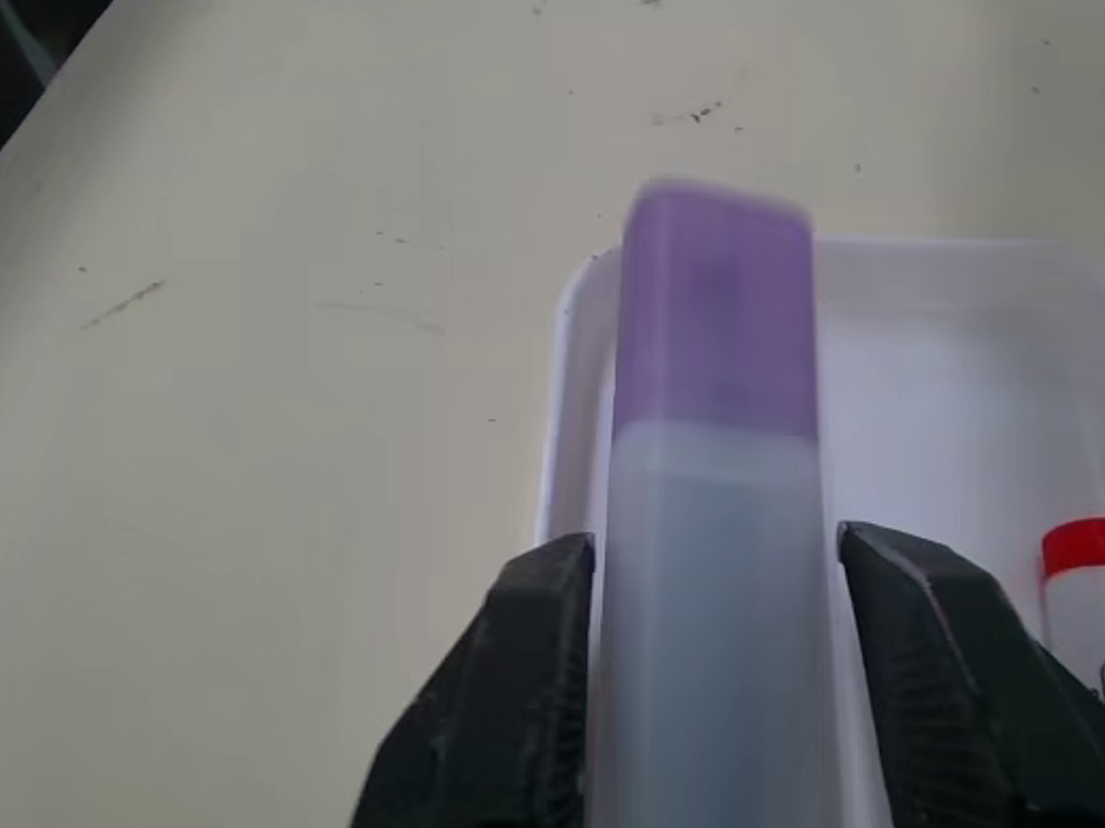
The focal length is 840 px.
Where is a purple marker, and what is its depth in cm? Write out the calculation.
Location: (714, 601)
Edge pixels: (605, 582), (825, 582)
Span in pixels = 825 - 605 = 220 px
True span ≈ 2.4 cm
Distance from the camera = focal length * true span / span in pixels = 840 * 2.4 / 220 = 9.2 cm
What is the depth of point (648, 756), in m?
0.085
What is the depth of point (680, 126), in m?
0.162
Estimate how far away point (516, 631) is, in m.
0.075
